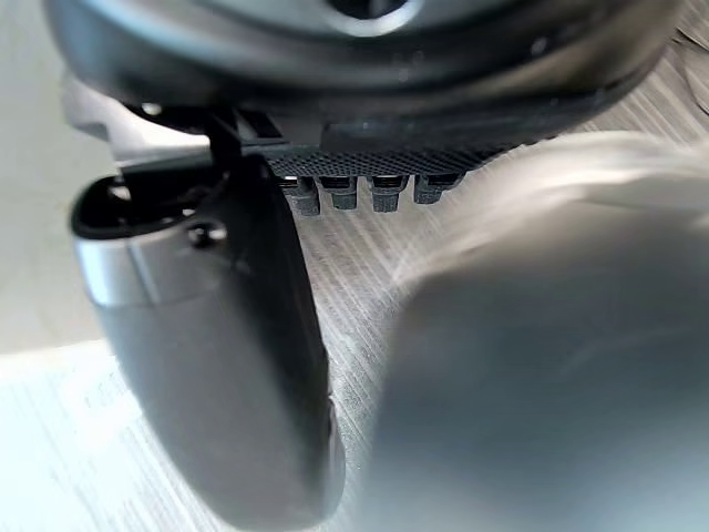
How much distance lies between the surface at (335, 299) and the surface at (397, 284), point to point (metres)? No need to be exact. They're about 0.13 m apart.
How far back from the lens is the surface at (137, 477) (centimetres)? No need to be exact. Estimated at 74 cm.
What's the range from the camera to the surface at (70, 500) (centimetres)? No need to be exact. About 78 cm.
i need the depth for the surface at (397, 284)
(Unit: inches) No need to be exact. 25 in or so.
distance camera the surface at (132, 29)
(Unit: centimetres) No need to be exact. I'd estimate 4 cm.
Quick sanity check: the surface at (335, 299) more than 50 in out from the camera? no
